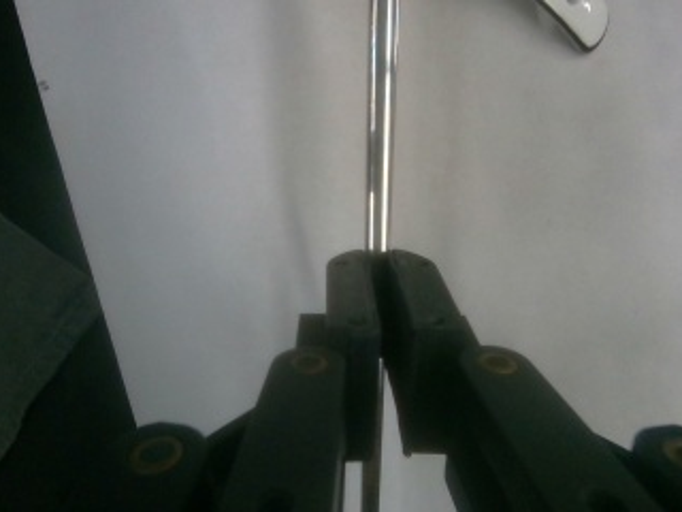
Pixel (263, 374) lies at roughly 15.5 cm from the camera.
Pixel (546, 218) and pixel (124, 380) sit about 15.4 cm from each other.
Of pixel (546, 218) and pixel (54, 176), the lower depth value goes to pixel (546, 218).
